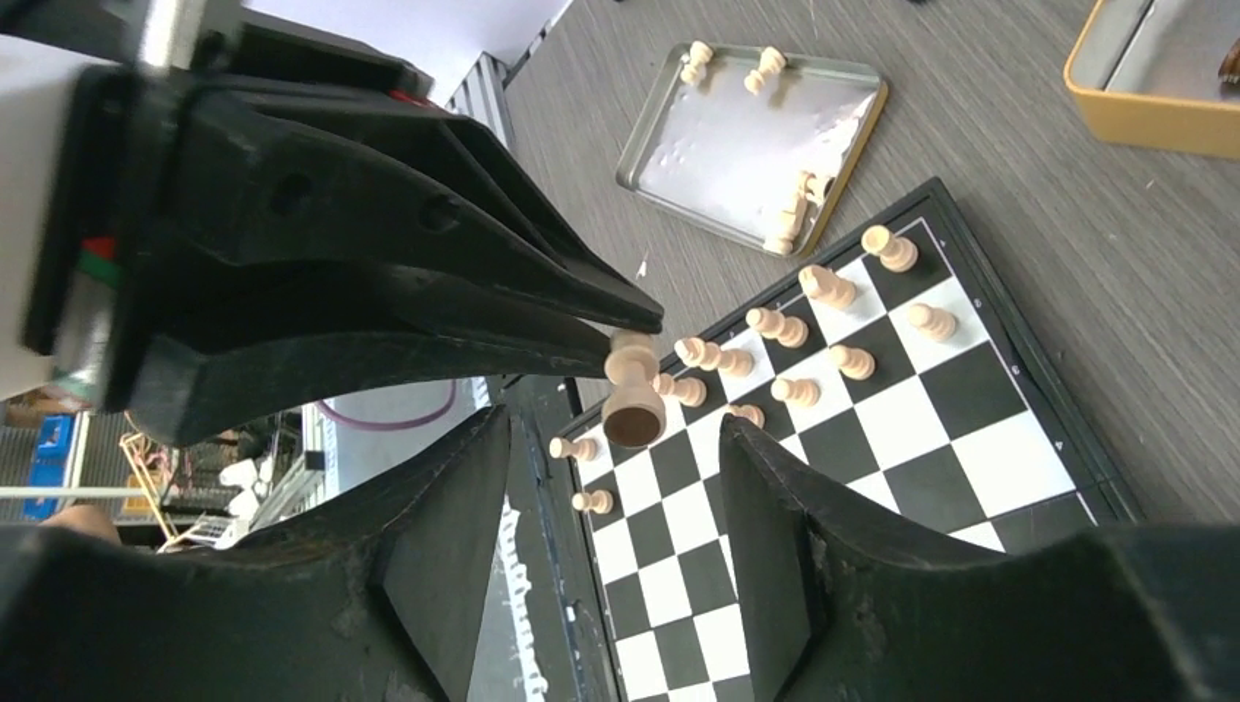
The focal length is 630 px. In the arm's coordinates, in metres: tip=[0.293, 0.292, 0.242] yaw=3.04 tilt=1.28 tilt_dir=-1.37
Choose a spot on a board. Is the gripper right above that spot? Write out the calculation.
Board: at (954, 438)
Going straight down, the gripper lands at: (645, 430)
Offset right in the image: about 0.014 m
Offset up in the image: about 0.017 m
Image right, in the arm's axes = (cos(yaw), sin(yaw)) = (cos(3.04), sin(3.04)) = (-0.995, 0.101)
Image up, in the arm's axes = (-sin(yaw), cos(yaw)) = (-0.101, -0.995)
Move = offset right * image right + offset up * image up = 0.014 * (-0.995, 0.101) + 0.017 * (-0.101, -0.995) = (-0.016, -0.016) m
New position = tip + move = (0.293, 0.292) + (-0.016, -0.016) = (0.277, 0.276) m
Distance to move = sqrt((-0.016)^2 + (-0.016)^2) = 0.023 m
Lined up (within 0.02 m)? 0.023 >= 0.02, so no
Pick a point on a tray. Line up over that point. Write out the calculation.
Tray: at (721, 145)
Going straight down, the gripper lands at: (645, 430)
Offset right in the image: about -0.118 m (measured in the arm's xy plane; from this camera angle, the point appears right of the landing spot)
Offset up in the image: about 0.238 m
Image right, in the arm's axes = (cos(yaw), sin(yaw)) = (cos(3.04), sin(3.04)) = (-0.995, 0.101)
Image up, in the arm's axes = (-sin(yaw), cos(yaw)) = (-0.101, -0.995)
Move = offset right * image right + offset up * image up = -0.118 * (-0.995, 0.101) + 0.238 * (-0.101, -0.995) = (0.093, -0.249) m
New position = tip + move = (0.293, 0.292) + (0.093, -0.249) = (0.386, 0.043) m
Distance to move = sqrt(0.093^2 + (-0.249)^2) = 0.266 m
Lined up before moving (within 0.02 m)? 0.266 >= 0.02, so no
